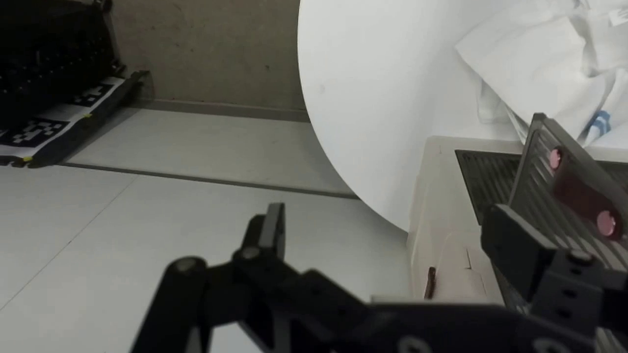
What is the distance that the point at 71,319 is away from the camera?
72.4cm

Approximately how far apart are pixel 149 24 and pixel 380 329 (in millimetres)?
1625

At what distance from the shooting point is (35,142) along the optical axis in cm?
117.6

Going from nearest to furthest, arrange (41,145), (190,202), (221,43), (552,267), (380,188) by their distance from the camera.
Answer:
(552,267) → (380,188) → (190,202) → (41,145) → (221,43)

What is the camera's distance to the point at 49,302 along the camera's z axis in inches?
29.79

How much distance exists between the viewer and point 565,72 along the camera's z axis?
21.36 inches

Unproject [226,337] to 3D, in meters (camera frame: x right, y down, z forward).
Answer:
(-0.170, 0.312, 0.701)

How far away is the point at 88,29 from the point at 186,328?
1.607 metres

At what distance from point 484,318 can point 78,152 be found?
148.8 centimetres

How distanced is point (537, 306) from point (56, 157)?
1450 mm

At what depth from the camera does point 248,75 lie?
4.826 feet

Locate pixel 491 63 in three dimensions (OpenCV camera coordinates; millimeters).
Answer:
(273, -175, 552)

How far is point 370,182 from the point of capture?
2.529 feet

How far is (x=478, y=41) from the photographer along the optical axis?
1.852 feet

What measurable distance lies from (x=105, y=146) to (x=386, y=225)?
1.050 metres

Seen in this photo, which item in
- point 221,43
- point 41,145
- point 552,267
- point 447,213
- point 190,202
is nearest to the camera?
point 552,267

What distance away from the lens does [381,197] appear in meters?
0.784

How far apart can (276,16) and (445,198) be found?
3.436 ft

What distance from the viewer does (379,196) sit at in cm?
78.5

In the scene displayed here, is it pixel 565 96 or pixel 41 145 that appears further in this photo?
pixel 41 145

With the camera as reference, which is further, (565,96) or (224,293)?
(565,96)

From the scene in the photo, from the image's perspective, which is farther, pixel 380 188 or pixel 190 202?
pixel 190 202

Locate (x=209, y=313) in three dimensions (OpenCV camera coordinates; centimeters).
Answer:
(-3.1, 4.1, 10.7)
